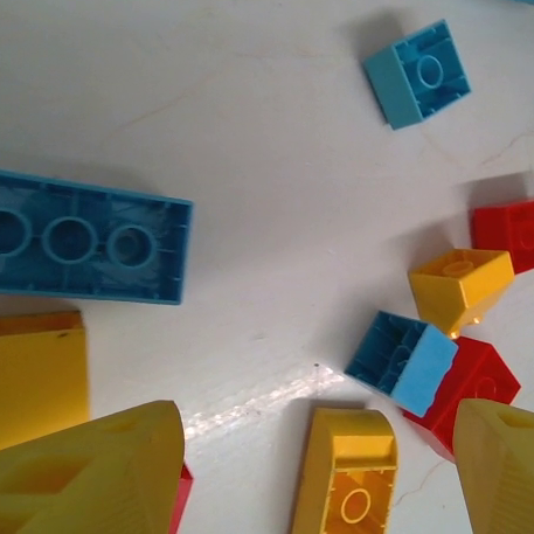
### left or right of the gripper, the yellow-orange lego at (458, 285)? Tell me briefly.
Right, I think.

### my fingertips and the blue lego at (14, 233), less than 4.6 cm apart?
nope

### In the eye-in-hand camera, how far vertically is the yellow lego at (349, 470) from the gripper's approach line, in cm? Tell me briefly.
Nudge it 7.4 cm down.

